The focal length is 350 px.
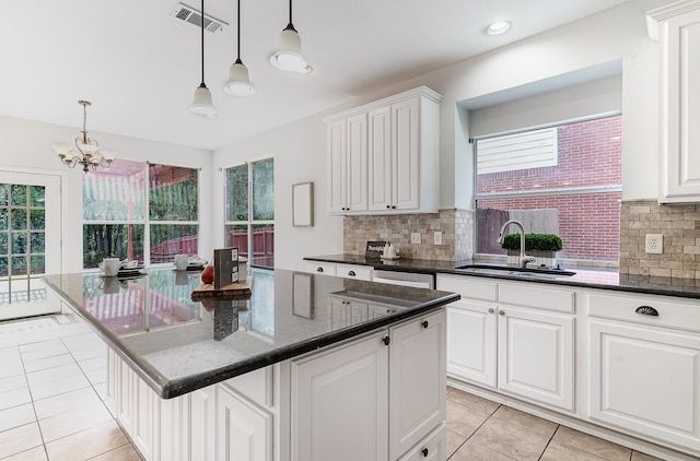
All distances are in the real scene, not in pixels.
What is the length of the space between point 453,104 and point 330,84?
4.21 feet

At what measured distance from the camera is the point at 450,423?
7.57 feet

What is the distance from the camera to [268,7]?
7.83 ft

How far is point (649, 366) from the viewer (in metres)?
1.90

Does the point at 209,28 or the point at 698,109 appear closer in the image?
the point at 698,109

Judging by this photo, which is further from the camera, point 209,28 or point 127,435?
point 209,28

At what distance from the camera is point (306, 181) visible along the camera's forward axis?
4.71 meters

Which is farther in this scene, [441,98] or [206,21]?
[441,98]

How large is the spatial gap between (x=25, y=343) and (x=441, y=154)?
485cm

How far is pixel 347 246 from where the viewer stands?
13.9 ft

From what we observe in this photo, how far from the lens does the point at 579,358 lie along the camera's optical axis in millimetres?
2141

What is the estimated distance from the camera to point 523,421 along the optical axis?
2332mm

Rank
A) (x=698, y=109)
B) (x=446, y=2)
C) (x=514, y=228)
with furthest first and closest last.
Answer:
(x=514, y=228) → (x=446, y=2) → (x=698, y=109)

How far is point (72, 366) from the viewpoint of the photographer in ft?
10.6

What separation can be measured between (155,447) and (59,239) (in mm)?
4882

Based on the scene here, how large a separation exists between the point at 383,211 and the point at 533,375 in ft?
5.96

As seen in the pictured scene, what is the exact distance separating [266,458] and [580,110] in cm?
314

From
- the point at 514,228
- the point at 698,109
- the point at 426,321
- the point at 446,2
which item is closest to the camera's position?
the point at 426,321

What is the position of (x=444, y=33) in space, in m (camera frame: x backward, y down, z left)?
(-2.72, -1.52, -0.73)

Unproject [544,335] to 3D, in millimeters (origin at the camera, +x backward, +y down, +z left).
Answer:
(-2264, 676, -1243)

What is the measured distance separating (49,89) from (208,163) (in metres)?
2.91

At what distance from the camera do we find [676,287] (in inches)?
74.5

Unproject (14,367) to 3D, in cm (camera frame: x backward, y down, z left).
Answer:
(-322, 125, 305)
